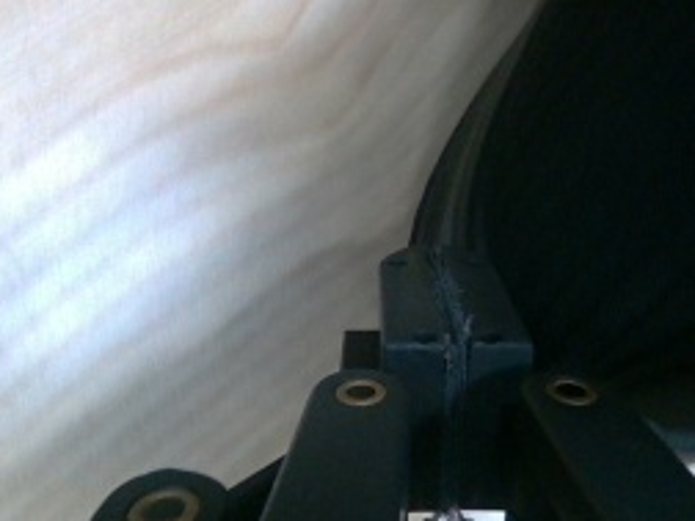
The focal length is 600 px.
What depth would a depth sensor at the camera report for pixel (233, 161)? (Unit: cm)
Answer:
14.3 centimeters
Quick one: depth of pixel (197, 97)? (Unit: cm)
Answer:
14.6 centimeters
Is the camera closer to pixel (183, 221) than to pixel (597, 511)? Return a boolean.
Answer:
false
